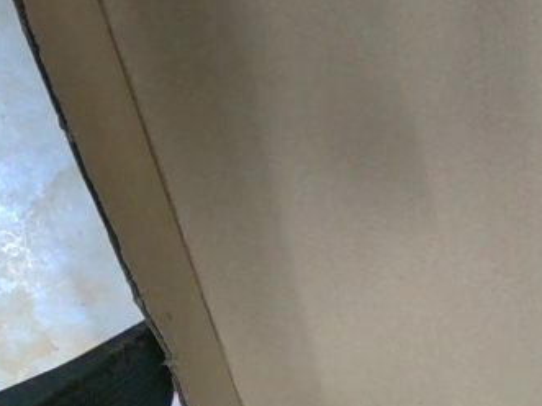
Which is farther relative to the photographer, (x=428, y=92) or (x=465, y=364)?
(x=465, y=364)

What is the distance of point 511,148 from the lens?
0.182m

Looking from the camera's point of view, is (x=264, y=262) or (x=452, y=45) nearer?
(x=452, y=45)

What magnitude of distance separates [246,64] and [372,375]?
0.343ft

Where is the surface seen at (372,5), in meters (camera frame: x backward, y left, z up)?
(-0.161, -0.024, 0.045)

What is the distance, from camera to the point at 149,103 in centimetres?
16.8

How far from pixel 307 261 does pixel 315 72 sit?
0.172 ft

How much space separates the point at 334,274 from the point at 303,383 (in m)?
0.040

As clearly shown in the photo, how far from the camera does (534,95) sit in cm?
17.5

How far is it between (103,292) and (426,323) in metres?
0.091

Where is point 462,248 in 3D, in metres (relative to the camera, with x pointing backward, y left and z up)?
(-0.196, -0.055, -0.013)

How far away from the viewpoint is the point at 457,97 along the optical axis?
0.174 meters

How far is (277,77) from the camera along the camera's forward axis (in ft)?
0.550

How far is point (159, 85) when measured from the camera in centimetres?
16.6

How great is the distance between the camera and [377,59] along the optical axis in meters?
0.168

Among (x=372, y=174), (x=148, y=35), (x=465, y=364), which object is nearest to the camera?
(x=148, y=35)

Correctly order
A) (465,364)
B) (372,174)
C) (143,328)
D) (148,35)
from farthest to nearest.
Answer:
(465,364)
(372,174)
(148,35)
(143,328)

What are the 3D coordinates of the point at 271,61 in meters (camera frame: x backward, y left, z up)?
(-0.166, -0.001, 0.032)

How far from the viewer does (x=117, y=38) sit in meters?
0.160

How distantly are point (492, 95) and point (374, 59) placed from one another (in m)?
0.033

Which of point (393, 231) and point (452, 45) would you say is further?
point (393, 231)

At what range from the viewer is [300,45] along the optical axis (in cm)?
16.4

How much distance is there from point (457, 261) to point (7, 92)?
12.1 cm
